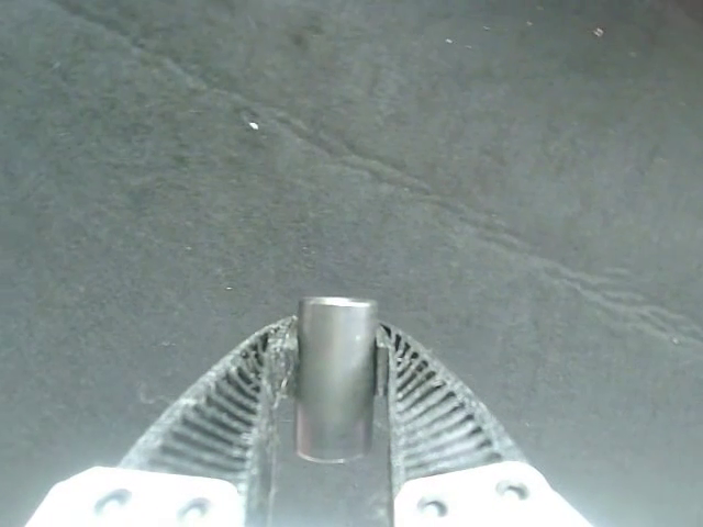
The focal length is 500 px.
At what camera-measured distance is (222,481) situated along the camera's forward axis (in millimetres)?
81

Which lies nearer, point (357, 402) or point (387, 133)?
point (357, 402)

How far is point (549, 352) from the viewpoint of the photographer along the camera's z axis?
277mm

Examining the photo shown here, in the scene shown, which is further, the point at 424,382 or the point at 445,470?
the point at 424,382

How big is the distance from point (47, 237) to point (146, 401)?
0.305 ft

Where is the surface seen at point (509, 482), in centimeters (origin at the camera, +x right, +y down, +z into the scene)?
(2.5, 3.5, 7.8)

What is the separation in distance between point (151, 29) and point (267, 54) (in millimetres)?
60

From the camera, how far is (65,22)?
9.86 inches

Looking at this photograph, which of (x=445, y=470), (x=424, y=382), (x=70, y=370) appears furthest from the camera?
(x=70, y=370)

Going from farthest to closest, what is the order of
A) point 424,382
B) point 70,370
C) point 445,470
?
point 70,370
point 424,382
point 445,470

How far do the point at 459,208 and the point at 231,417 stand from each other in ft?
0.676

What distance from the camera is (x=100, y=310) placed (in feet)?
0.805

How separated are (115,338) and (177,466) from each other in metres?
0.183

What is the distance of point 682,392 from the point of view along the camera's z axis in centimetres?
28.7

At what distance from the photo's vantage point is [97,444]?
24.3cm

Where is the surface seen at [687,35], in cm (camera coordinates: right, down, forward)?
(20.5, -13.5, 29.9)

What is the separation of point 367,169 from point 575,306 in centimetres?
13.9

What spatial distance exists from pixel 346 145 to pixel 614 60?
0.167 m

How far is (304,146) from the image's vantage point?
26.4 cm

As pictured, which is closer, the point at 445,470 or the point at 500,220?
the point at 445,470

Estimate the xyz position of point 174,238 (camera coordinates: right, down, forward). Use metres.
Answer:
(-0.087, -0.010, 0.252)

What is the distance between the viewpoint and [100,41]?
252mm

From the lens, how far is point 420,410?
0.098m
